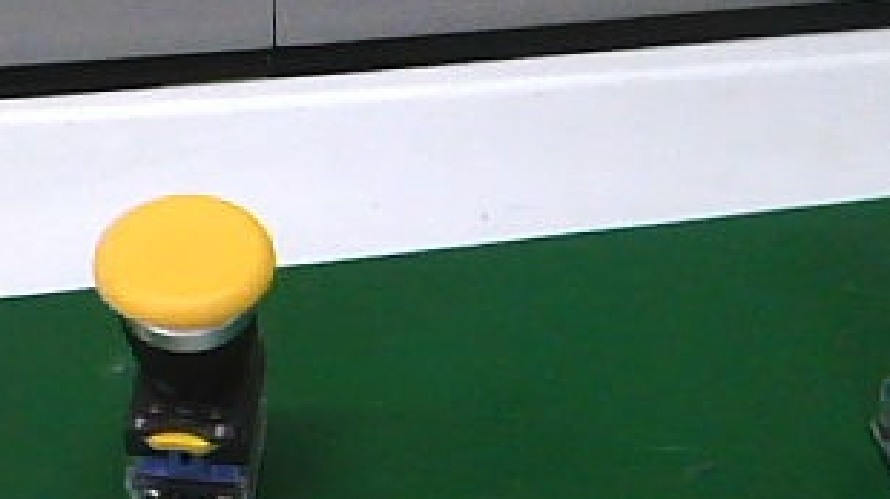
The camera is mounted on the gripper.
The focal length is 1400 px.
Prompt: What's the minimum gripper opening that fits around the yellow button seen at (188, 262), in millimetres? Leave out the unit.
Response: 36

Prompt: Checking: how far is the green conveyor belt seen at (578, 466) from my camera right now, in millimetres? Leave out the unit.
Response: 352

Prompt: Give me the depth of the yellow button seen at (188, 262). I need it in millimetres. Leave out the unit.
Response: 283

